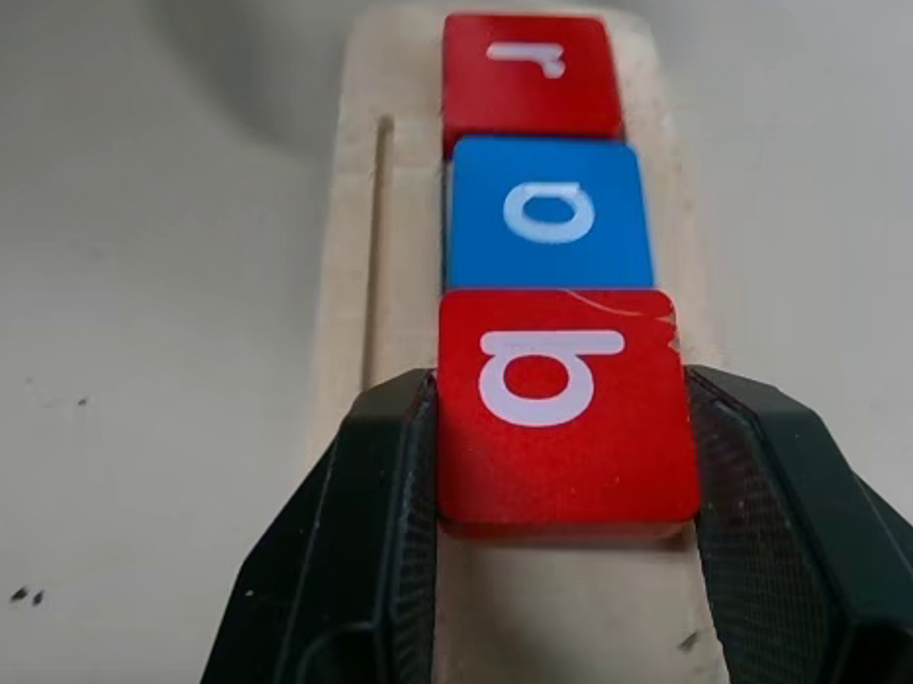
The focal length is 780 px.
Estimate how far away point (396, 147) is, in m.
0.14
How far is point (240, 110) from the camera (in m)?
0.14
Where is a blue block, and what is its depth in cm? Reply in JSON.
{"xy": [547, 210], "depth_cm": 11.4}
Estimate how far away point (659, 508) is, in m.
0.09
